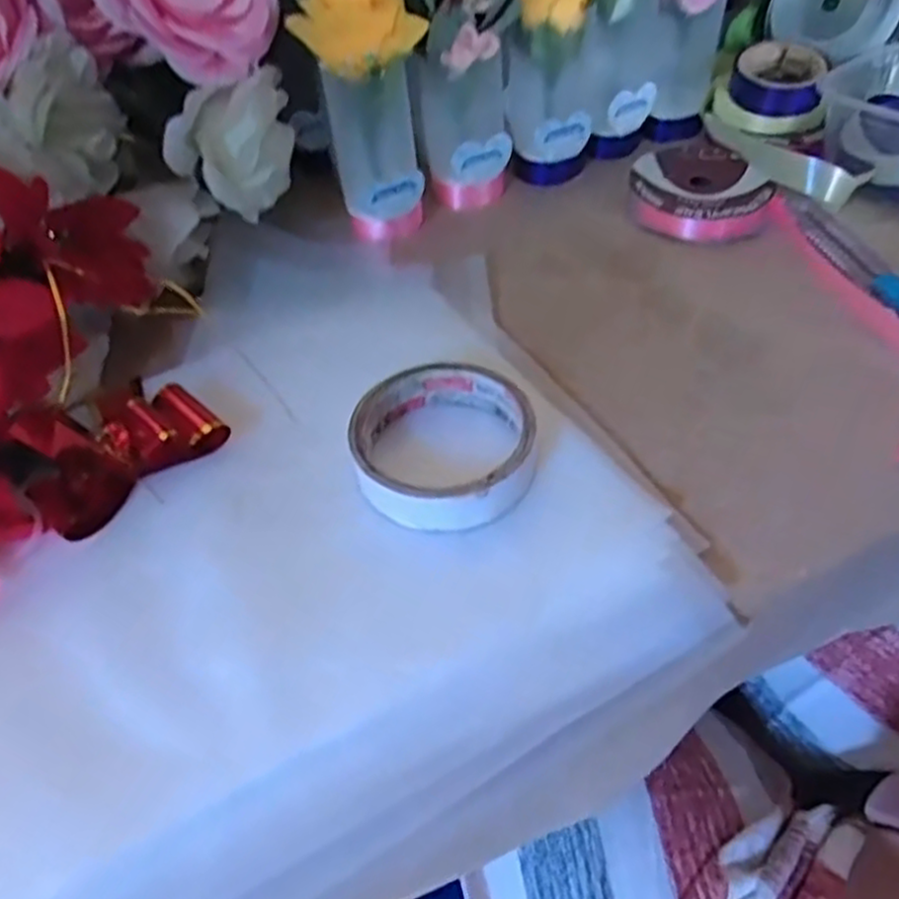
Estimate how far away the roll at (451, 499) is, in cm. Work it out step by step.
Edge pixels: (348, 444), (536, 444)
Actual size ≈ 8.9 cm
Apparent size = 536 − 348 = 188 px
Focal length ≈ 730 px
Depth = focal length × actual size ÷ apparent size = 730 × 8.9 ÷ 188 = 34.6 cm
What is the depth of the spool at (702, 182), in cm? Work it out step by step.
Edge pixels: (629, 187), (776, 187)
Actual size ≈ 10.0 cm
Apparent size = 776 − 629 = 147 px
Depth = focal length × actual size ÷ apparent size = 730 × 10.0 ÷ 147 = 49.7 cm
